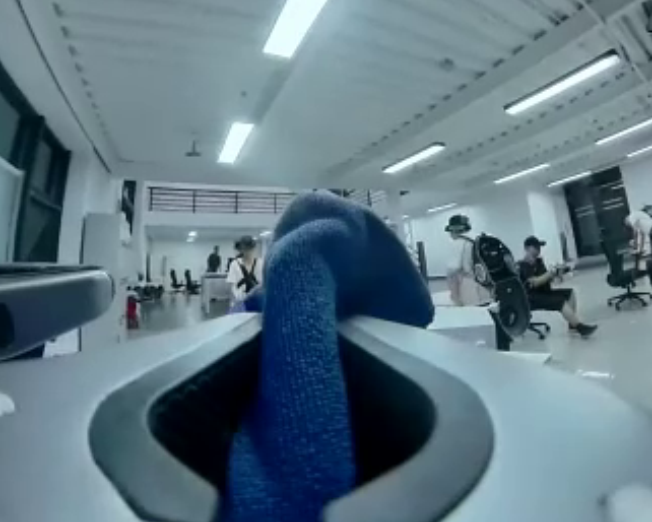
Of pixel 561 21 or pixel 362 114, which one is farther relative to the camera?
pixel 362 114

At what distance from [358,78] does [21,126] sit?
3084 mm

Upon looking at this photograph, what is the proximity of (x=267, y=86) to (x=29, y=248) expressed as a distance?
292.1 cm

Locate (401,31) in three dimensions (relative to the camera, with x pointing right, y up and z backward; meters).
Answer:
(0.592, 1.623, -1.765)

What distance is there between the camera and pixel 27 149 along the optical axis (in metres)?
1.796

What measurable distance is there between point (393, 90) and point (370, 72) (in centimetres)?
45.4

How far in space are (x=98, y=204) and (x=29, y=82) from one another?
2134mm

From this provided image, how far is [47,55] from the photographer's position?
1259 mm

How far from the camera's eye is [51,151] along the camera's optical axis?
245.4cm

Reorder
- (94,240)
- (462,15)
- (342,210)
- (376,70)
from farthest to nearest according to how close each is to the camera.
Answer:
(94,240), (376,70), (462,15), (342,210)

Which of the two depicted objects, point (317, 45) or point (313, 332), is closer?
point (313, 332)

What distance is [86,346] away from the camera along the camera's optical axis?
2.781 metres

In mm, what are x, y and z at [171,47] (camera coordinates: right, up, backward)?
(-1133, 1475, -1657)

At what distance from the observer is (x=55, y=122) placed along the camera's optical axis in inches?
80.55

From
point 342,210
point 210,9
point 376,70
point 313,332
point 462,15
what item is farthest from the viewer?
point 376,70

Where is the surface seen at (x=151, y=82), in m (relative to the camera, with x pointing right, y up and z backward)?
(-1.518, 1.446, -2.041)

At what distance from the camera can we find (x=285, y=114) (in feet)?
9.672

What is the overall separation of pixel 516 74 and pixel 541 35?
40.4 centimetres

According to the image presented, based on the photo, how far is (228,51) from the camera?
181.0 cm

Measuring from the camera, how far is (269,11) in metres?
1.448

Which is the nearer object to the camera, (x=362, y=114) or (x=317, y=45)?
(x=317, y=45)

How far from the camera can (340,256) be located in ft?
0.365
